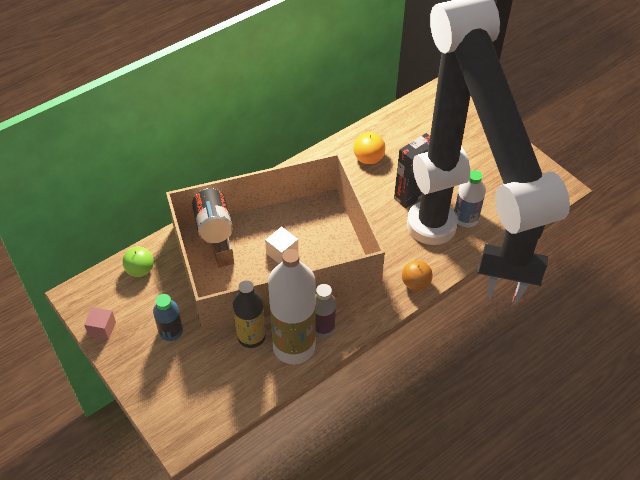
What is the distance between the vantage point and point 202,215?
178.4 cm

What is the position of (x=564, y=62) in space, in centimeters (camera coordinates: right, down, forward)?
(106.2, -77.1, 365.1)

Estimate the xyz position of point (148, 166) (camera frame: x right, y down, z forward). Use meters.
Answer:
(-0.418, -0.179, 2.049)

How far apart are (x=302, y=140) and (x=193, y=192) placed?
1.946 feet

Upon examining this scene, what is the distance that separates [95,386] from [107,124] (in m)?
0.973

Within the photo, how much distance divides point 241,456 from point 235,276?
0.890 meters

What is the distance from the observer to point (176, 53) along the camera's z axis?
1.870 metres

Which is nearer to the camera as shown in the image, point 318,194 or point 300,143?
point 318,194

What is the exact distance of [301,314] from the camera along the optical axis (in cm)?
157.8

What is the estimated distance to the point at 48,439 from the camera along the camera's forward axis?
2560mm

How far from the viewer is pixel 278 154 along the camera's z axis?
7.713 feet

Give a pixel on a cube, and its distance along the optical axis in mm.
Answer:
(280, 244), 1839 mm

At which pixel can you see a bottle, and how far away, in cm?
[292, 309], 155.8 cm

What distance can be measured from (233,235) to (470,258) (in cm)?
53.9

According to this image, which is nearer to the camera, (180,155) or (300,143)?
(180,155)

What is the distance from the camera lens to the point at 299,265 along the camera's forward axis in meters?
1.516

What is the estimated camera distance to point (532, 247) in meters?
1.500

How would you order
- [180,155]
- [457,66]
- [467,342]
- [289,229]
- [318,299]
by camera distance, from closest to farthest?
1. [457,66]
2. [318,299]
3. [289,229]
4. [180,155]
5. [467,342]

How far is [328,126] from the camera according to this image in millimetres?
2415
